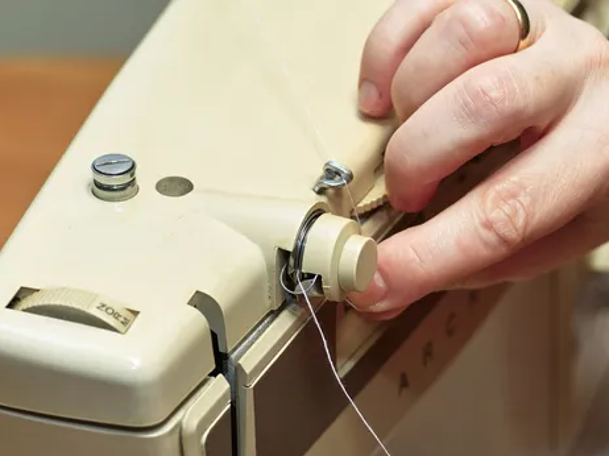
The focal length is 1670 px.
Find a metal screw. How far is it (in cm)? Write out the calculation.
Pixel: (114, 177)
Opposite edges: (107, 154), (120, 200)
Span in the image = √((120 − 107)² + (200 − 154)²) = 48 px
Physical span ≈ 1.5 cm
Distance from the camera = focal length × physical span / span in the image = 1670 × 1.5 / 48 = 52.2 cm
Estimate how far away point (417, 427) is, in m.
0.692
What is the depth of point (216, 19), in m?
0.598
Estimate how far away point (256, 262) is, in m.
0.512
